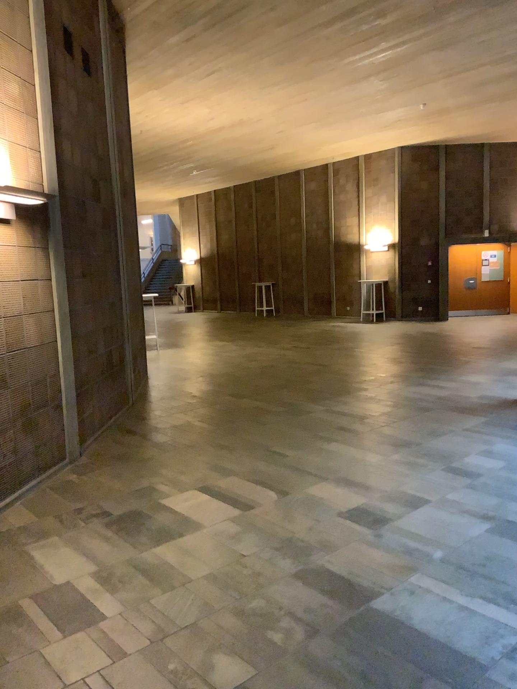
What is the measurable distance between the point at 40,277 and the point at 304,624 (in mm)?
3187

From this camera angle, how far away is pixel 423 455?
15.2ft

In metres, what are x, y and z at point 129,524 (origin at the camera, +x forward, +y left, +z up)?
(3.60, 0.81, -1.18)

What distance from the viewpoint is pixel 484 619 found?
8.25ft

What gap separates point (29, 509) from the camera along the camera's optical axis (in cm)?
391

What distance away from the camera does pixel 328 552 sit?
3168 mm

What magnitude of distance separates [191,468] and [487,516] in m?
2.23

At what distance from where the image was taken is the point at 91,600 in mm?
2773

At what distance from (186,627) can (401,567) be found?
115cm

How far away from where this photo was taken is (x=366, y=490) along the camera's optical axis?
4.02m

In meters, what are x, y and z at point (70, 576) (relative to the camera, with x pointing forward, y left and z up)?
(3.01, 0.99, -1.26)

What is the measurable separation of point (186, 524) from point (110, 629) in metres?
1.07

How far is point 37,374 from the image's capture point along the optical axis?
4.38 meters

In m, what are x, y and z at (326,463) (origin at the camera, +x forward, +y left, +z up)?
(4.60, -0.55, -1.01)

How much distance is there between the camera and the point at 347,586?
281 centimetres

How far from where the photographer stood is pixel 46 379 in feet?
14.7
